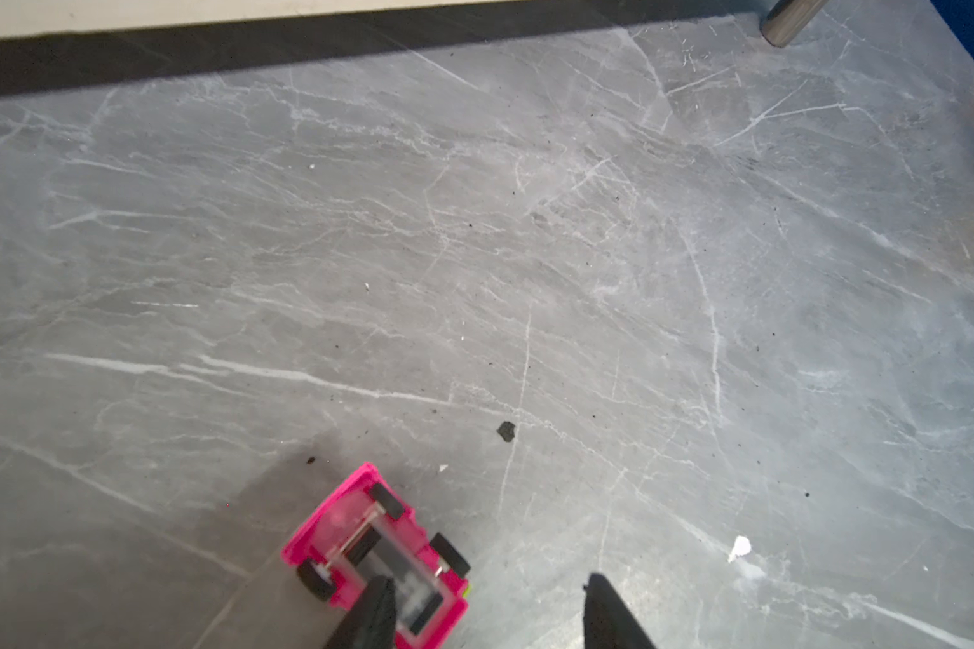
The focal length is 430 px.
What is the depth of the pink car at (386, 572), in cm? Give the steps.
Real span ≈ 4.7 cm
Opposite edges: (319, 505), (449, 635)
Span in pixels = √((449 - 319)² + (635 - 505)²) = 184 px
Depth = focal length · real span / span in pixels = 430 · 4.7 / 184 = 11.0 cm
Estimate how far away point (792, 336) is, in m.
0.219
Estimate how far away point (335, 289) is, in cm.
16.0
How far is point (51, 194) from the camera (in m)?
0.143
